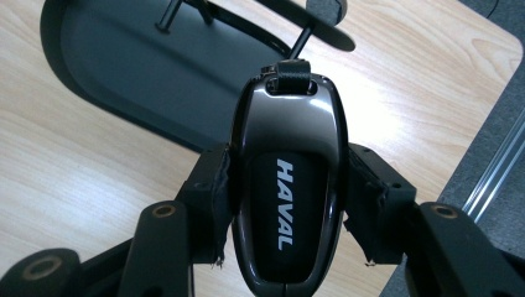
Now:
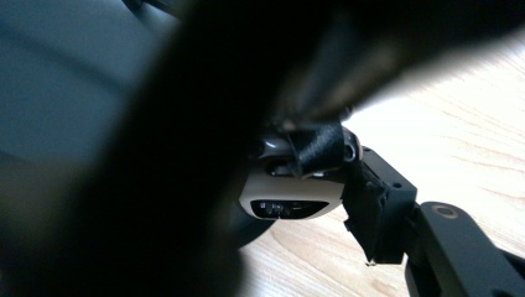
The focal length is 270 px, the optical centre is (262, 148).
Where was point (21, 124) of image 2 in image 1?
[148, 90]
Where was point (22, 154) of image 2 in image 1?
[149, 106]
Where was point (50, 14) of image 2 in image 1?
[163, 26]
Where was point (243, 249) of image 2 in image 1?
hidden
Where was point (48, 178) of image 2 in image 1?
[163, 120]
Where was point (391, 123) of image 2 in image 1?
[363, 94]
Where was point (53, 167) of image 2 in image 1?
[165, 114]
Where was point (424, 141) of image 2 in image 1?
[384, 107]
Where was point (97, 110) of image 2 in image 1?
[188, 83]
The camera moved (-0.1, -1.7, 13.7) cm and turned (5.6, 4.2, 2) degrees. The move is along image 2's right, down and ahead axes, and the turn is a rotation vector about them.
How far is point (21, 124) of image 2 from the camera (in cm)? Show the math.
Match in image 1: (148, 90)
Lens distortion: small
With the camera's turn undone = (148, 90) rotated by (-5.6, -4.2, -2) degrees = (124, 120)
Shift in x = 124 - 21 = 103 px
Pixels from centre = 124 - 262 = -138 px
Depth = (focal length · move right - pixels from centre · move ahead) / shift = (270 · (-0.1) - (-138) · 13.7) / 103 = (-27 - (-1890.6)) / 103 = 1863.6 / 103 = 18.1 cm
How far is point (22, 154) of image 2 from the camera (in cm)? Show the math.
Match in image 1: (149, 106)
Lens distortion: small
With the camera's turn undone = (149, 106) rotated by (-5.6, -4.2, -2) degrees = (125, 136)
Shift in x = 125 - 22 = 103 px
Pixels from centre = 125 - 262 = -137 px
Depth = (focal length · move right - pixels from centre · move ahead) / shift = (270 · (-0.1) - (-137) · 13.7) / 103 = (-27 - (-1876.9)) / 103 = 1849.9 / 103 = 18.0 cm
